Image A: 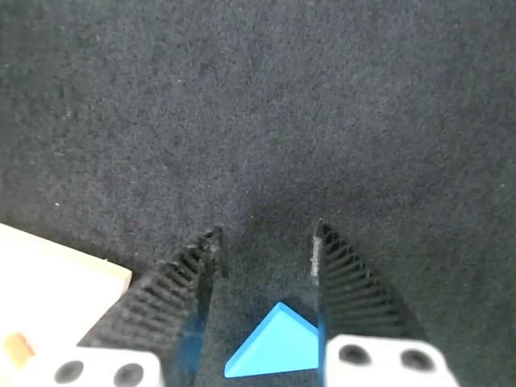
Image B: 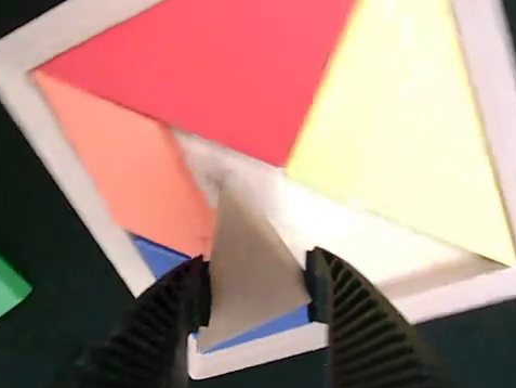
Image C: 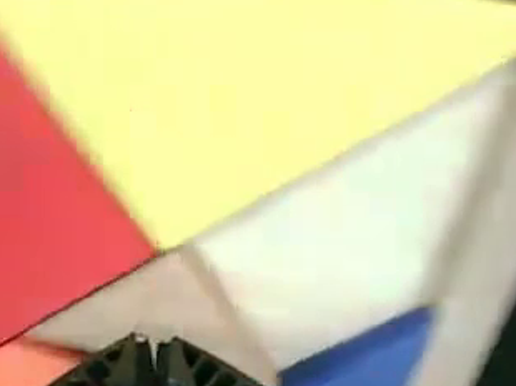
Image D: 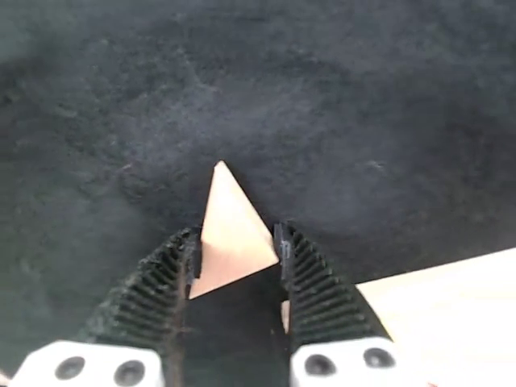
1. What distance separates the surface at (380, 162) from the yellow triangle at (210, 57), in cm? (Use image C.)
Approximately 3.2 centimetres.
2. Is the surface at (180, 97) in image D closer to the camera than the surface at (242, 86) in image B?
Yep.
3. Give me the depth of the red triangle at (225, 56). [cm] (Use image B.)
Approximately 12.5 centimetres.
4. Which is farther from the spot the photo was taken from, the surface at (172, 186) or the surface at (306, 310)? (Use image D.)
The surface at (172, 186).
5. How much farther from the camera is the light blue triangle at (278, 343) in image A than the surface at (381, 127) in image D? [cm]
3.4 centimetres.
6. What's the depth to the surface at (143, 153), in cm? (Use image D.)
Approximately 10.9 centimetres.
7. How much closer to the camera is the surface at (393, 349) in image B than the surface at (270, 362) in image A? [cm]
4.5 centimetres.
